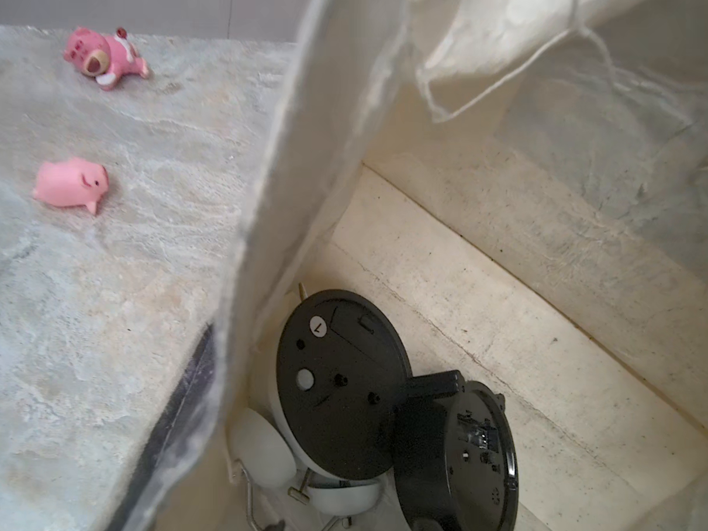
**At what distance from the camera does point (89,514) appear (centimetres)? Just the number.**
22.1

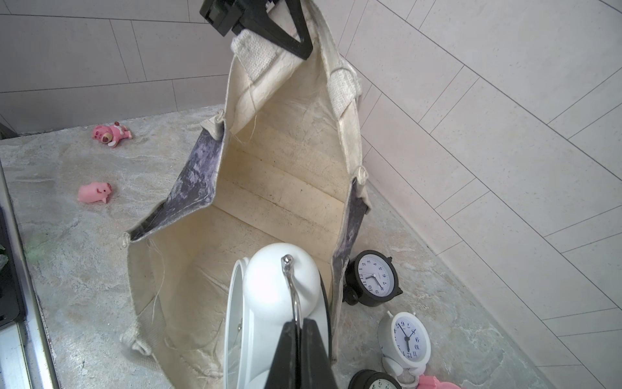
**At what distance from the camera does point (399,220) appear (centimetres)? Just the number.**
62.0

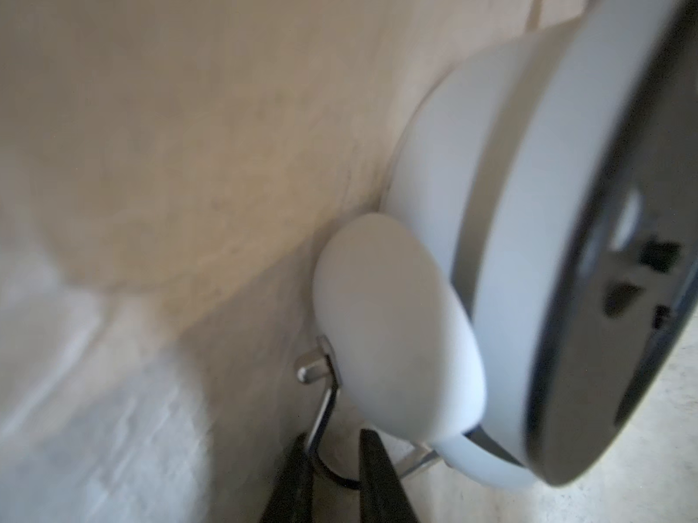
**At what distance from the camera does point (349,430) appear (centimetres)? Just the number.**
10.4

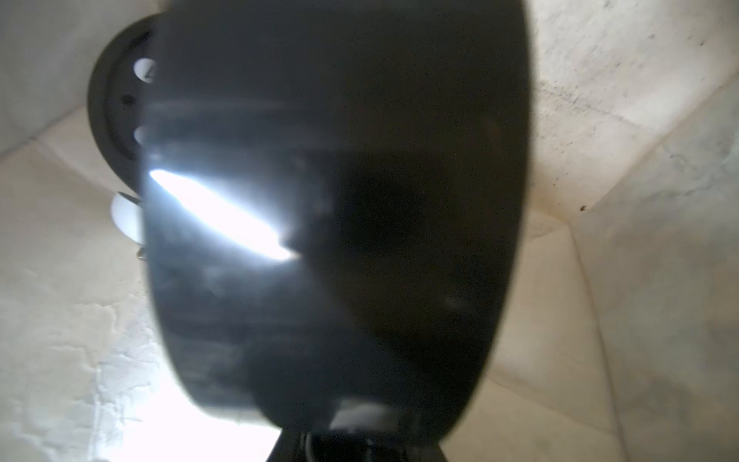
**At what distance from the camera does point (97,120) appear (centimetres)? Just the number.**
13.8

